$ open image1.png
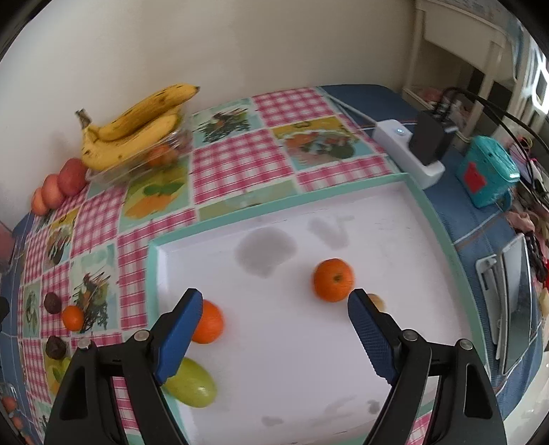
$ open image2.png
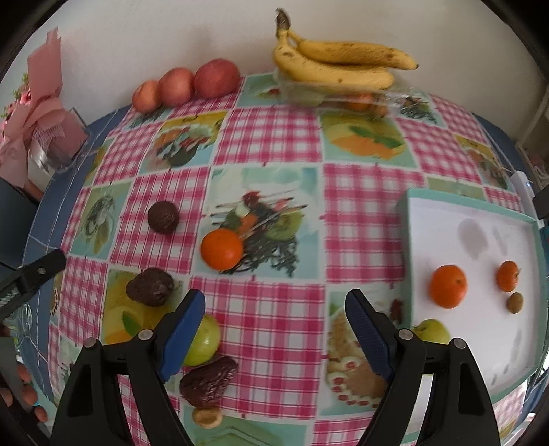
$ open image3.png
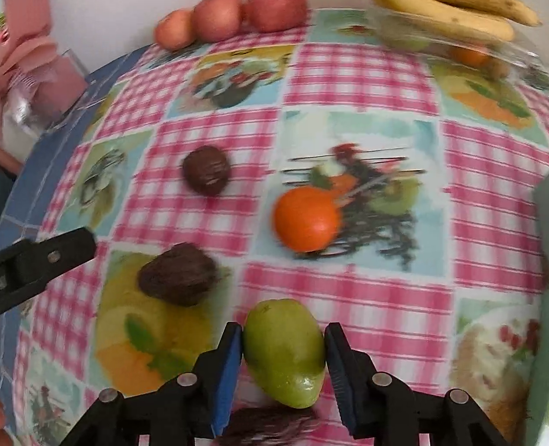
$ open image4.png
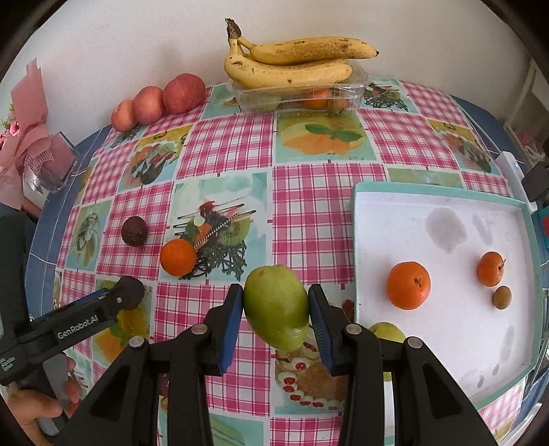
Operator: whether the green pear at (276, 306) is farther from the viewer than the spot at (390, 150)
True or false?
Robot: False.
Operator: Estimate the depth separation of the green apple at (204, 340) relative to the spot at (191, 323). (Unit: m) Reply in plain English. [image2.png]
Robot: Roughly 0.05 m.
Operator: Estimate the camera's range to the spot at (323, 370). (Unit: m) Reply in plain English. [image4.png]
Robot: Depth: 0.15 m.
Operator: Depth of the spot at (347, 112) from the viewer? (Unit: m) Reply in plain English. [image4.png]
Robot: It's 0.25 m away.
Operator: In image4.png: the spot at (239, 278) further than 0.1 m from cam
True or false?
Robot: True.
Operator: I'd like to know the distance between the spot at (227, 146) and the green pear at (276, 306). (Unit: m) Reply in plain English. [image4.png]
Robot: I'd say 0.21 m.
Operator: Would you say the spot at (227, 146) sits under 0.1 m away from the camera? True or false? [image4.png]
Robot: False.
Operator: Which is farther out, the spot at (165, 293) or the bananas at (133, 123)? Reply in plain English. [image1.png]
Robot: It's the bananas at (133, 123).
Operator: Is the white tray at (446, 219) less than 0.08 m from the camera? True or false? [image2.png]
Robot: False.
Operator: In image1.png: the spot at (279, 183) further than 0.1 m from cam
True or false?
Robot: True.
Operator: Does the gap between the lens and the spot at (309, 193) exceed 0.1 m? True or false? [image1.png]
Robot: True.
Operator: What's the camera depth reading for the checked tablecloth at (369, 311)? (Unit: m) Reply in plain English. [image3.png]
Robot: Its depth is about 0.13 m.
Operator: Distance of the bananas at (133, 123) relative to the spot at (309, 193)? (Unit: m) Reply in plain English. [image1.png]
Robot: 0.28 m or so.
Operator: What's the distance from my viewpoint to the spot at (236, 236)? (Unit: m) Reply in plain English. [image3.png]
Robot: About 0.17 m.
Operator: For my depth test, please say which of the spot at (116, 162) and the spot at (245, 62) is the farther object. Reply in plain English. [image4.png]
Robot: That would be the spot at (116, 162).
